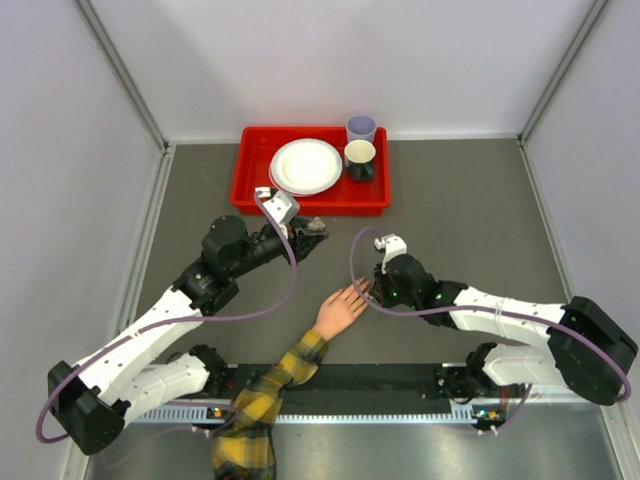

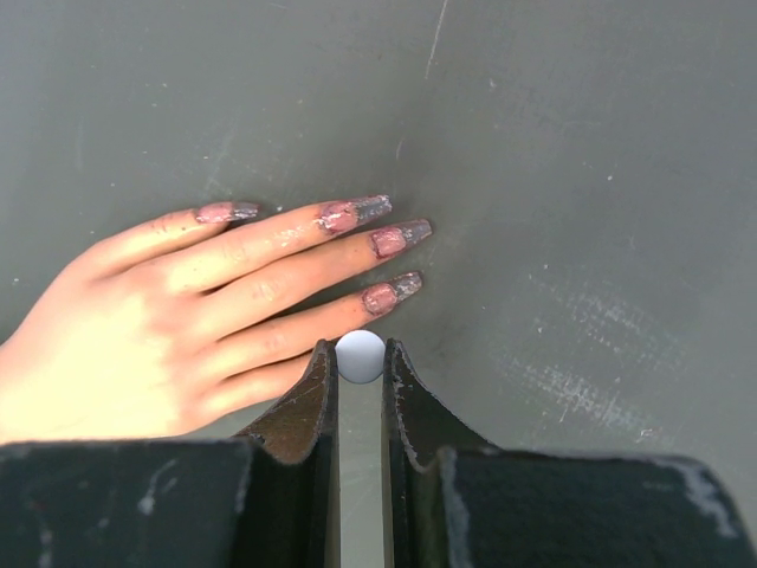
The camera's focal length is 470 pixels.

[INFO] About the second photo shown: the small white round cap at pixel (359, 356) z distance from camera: 13 centimetres.
